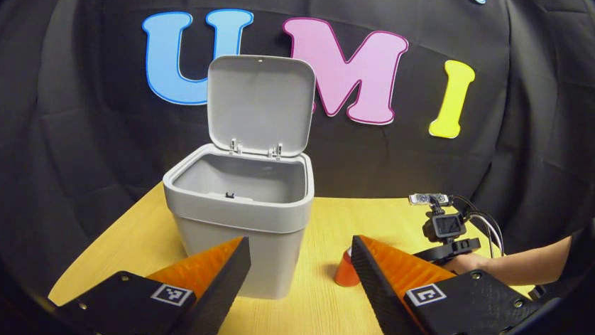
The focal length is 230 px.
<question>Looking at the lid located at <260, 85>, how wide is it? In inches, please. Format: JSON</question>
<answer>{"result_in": 7.6}</answer>
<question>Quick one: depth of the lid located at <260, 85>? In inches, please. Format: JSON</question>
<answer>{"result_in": 15.1}</answer>
